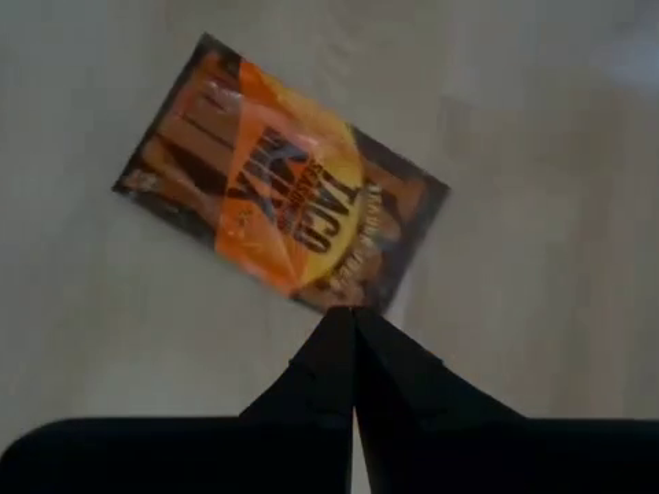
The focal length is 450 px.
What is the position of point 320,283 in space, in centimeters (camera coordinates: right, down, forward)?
(-0.4, 1.6, 19.3)

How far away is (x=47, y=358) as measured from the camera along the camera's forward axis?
168mm

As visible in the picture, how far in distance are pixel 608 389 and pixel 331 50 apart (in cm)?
22.1

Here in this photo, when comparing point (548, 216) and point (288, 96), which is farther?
point (548, 216)

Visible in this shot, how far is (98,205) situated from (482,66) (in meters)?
0.186

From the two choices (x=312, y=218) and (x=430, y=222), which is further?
(x=430, y=222)

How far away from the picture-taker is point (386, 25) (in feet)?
0.673

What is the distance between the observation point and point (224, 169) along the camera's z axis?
0.164 meters

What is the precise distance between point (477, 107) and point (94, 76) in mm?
170

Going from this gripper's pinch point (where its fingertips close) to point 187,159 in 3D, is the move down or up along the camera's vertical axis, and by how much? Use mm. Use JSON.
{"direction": "up", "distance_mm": 50}

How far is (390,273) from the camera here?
0.204 meters

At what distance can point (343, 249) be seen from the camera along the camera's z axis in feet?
0.641

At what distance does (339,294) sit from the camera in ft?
0.645

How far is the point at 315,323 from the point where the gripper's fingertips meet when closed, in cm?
8.9

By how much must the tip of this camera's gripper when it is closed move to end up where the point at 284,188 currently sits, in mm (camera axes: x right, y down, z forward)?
(-23, -42, 69)

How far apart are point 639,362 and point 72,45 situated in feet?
1.019

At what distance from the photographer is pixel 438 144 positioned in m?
0.212

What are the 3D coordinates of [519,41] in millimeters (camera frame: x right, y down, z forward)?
(94, -101, 224)

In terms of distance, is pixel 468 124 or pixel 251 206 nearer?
pixel 251 206

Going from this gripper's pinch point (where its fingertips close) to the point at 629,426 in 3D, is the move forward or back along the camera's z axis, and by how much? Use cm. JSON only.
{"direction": "back", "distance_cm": 7.4}

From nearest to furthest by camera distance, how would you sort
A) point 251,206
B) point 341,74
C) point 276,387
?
1. point 276,387
2. point 251,206
3. point 341,74

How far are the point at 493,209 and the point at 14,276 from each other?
0.210 meters

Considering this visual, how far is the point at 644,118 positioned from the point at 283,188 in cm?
20.3

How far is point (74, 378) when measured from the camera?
0.558ft

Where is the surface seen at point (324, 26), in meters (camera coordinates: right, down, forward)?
(-0.002, -0.098, 0.197)

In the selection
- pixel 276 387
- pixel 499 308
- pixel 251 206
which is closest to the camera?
pixel 276 387

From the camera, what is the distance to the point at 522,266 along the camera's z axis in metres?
0.224
